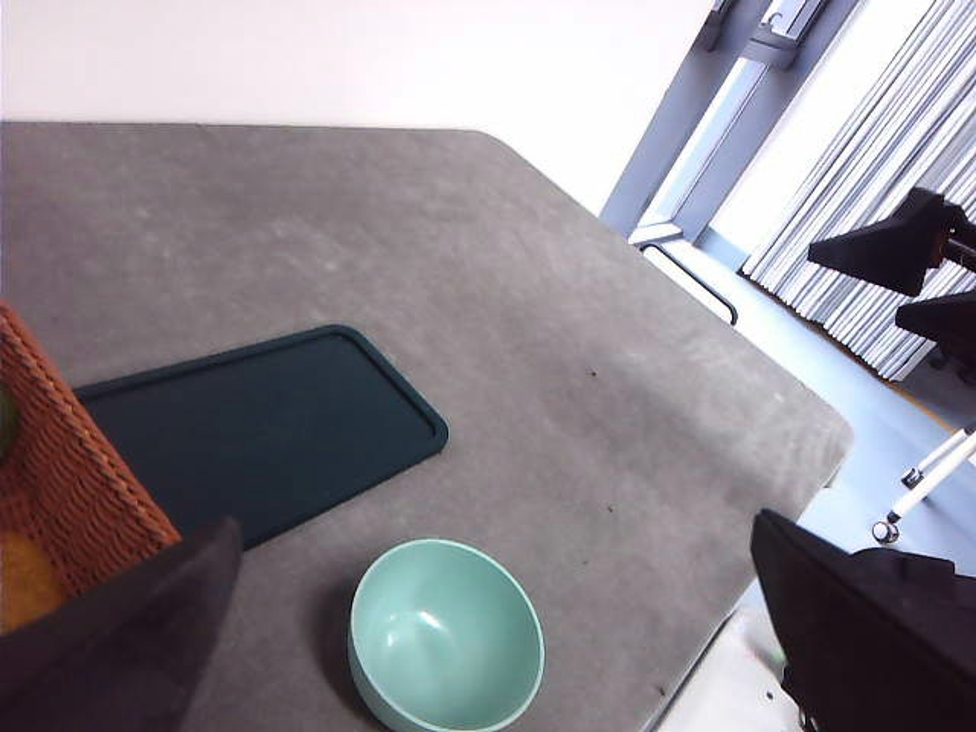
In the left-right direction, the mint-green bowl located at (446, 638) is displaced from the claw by 3.6 cm left.
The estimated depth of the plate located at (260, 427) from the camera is 52.8 cm.
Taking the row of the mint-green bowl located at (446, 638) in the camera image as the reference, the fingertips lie above it.
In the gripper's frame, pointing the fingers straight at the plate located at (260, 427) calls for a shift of 18.3 cm left and 15.7 cm down.
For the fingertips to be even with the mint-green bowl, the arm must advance 25.9 cm.
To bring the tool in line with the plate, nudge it left.
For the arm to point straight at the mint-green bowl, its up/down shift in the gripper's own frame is 25.6 cm down.
